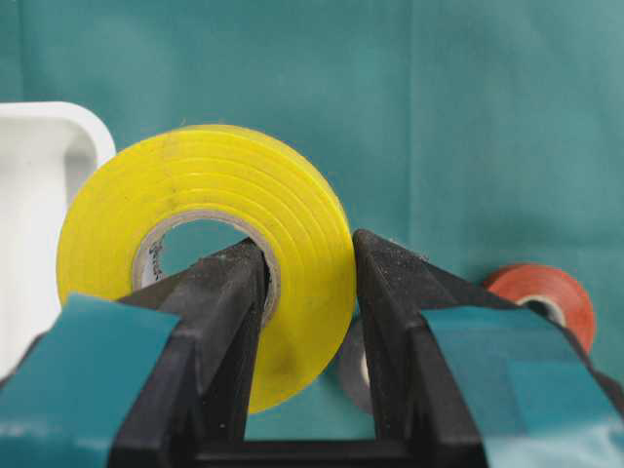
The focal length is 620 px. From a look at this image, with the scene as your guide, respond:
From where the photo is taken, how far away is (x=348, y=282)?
0.430 ft

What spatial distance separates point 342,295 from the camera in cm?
13.2

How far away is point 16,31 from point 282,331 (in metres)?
0.338

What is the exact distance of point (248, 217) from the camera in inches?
4.96

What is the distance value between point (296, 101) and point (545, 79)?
0.522ft

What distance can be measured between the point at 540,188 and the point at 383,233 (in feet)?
0.343

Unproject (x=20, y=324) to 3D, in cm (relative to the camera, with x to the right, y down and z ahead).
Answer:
(-4.6, 1.5, 10.1)

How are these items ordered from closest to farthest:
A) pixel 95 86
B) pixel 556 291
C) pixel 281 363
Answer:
1. pixel 556 291
2. pixel 281 363
3. pixel 95 86

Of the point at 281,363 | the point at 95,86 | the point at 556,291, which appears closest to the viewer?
the point at 556,291

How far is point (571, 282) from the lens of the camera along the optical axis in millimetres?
306

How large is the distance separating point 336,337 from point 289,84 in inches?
11.04

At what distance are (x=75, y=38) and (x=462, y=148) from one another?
0.253m

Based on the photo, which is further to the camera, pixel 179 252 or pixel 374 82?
pixel 374 82

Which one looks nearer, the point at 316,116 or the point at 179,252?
the point at 179,252

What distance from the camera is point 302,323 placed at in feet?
0.439

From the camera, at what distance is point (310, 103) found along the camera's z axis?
0.391 metres

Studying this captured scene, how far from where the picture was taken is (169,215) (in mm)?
126

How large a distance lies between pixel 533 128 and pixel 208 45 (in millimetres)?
213

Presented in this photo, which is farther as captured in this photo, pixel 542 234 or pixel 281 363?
pixel 542 234

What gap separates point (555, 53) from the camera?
393 mm

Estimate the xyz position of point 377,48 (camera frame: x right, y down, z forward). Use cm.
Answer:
(4.7, -11.4, 39.1)

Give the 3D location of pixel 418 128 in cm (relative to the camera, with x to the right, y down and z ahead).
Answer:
(7.4, -6.4, 39.3)

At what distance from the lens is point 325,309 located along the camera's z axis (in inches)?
5.23
